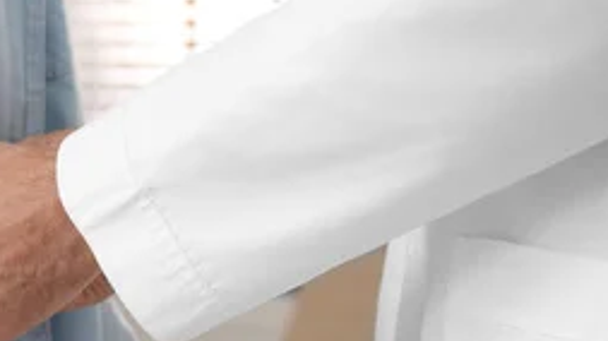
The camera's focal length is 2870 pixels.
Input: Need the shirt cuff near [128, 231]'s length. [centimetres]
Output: 15.7
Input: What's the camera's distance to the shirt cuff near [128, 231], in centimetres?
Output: 192.4
